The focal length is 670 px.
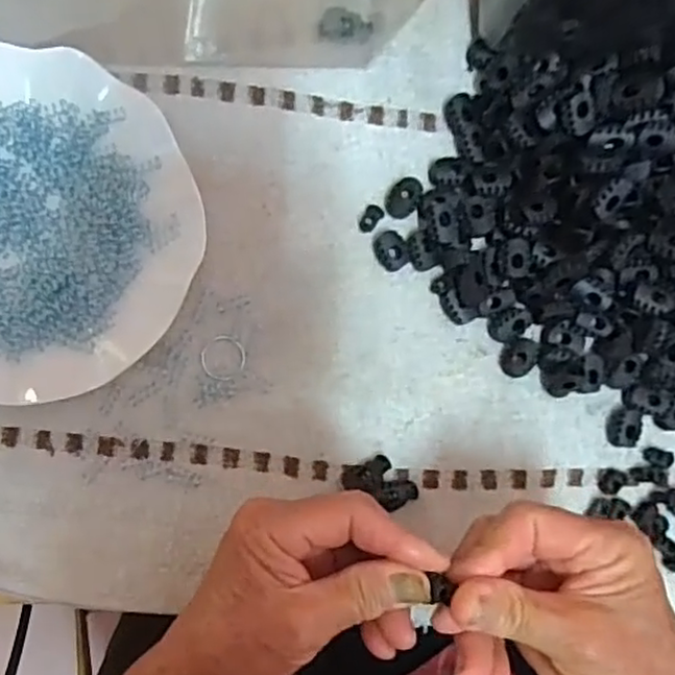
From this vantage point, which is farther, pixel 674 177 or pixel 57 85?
pixel 674 177

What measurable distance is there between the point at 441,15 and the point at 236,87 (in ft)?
0.407

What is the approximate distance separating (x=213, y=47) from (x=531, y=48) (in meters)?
0.176

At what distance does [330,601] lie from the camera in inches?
11.23

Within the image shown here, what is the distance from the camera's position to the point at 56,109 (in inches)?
13.96

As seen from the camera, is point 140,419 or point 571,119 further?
point 571,119

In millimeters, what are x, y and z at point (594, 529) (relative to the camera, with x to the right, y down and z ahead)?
(106, 85, 314)

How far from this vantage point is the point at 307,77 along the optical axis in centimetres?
41.2

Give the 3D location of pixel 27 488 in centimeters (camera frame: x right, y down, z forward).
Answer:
(-16.8, 8.2, 33.4)

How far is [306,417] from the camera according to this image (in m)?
0.385

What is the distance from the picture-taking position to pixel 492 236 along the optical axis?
0.419 meters

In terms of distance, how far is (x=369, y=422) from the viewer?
393 mm

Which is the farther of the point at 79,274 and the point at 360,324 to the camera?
the point at 360,324

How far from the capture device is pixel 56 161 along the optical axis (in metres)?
0.357

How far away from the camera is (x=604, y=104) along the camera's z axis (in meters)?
0.418

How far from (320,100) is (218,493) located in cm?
23.1

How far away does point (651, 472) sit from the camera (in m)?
0.431

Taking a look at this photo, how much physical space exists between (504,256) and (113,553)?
271mm

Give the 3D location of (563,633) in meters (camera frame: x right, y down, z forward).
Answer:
(0.090, 0.125, 0.295)

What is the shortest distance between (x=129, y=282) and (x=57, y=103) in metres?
0.102

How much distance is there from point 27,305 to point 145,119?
11.7 cm
